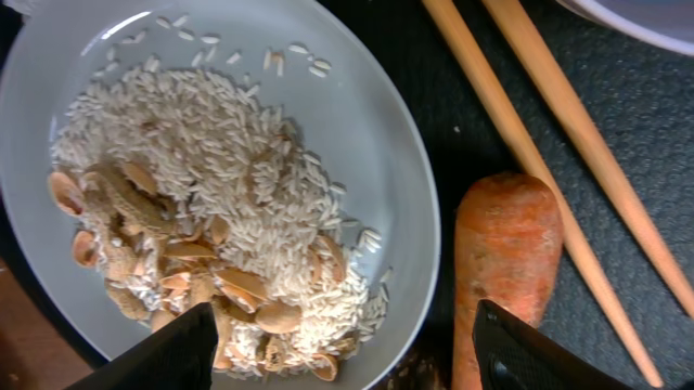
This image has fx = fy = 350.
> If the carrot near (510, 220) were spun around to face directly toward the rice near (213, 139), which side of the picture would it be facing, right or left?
left
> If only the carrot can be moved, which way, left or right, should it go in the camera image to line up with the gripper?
left
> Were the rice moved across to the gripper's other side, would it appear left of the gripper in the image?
no
